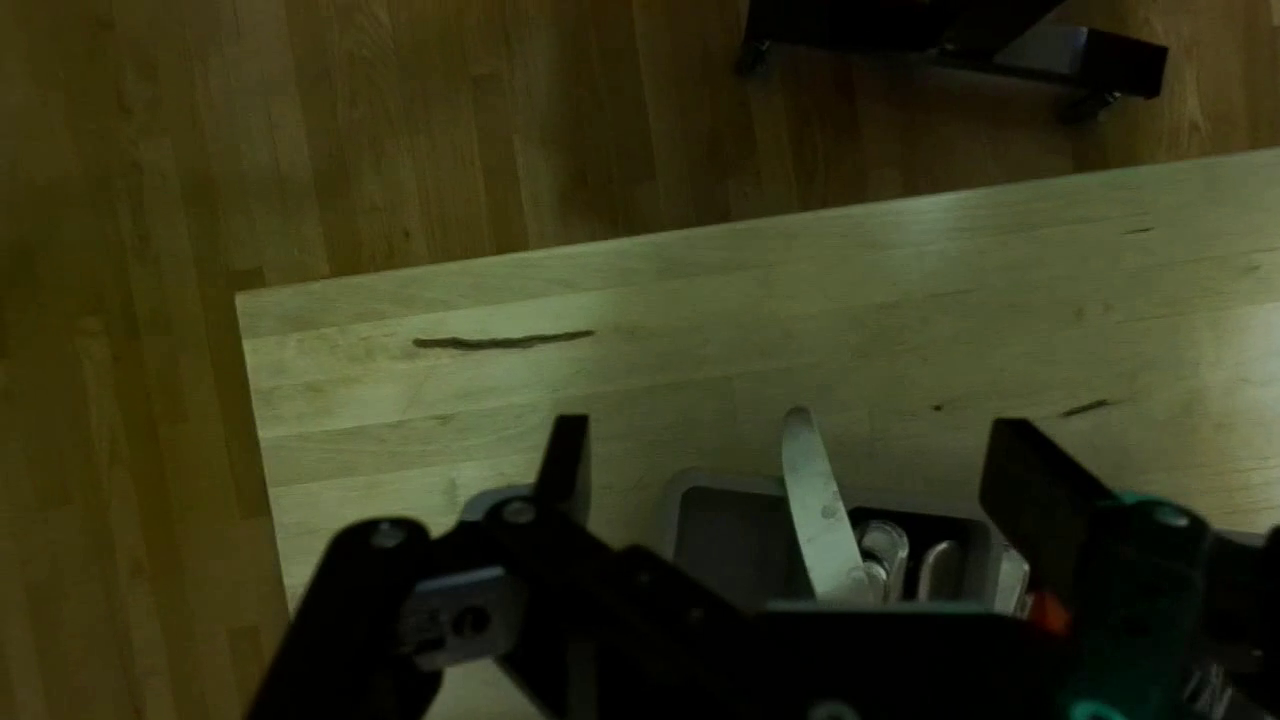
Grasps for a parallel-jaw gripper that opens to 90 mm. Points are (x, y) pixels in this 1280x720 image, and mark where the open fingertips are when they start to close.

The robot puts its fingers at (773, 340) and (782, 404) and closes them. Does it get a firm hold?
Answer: No

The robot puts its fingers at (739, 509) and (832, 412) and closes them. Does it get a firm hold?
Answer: Yes

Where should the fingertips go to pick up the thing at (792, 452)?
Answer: [[650, 550], [844, 467]]

